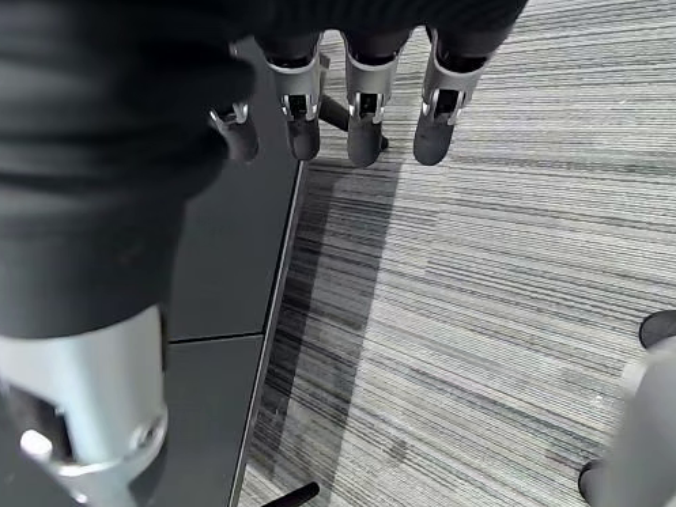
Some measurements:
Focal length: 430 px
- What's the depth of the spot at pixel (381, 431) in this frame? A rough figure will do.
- The depth is 28 inches.
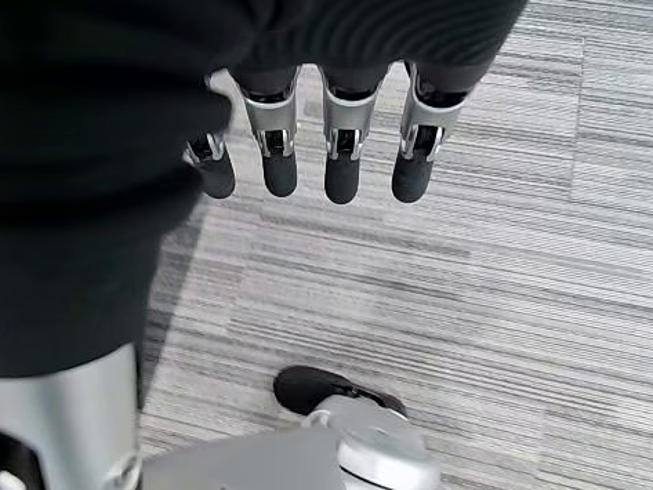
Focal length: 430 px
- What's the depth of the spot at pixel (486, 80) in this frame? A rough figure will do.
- The depth is 29 inches.
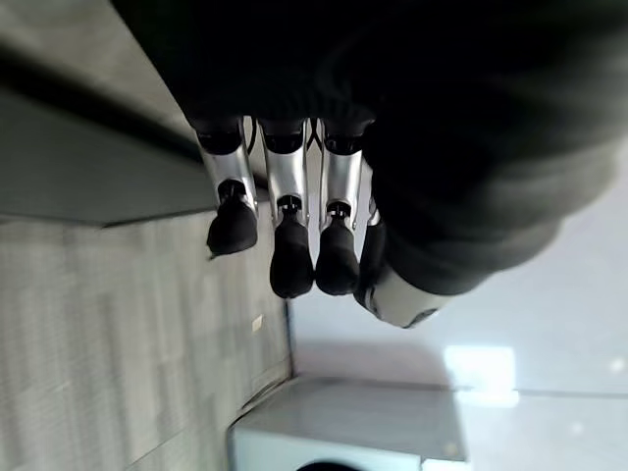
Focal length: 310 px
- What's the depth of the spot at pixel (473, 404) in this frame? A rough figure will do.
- The depth is 51 inches.
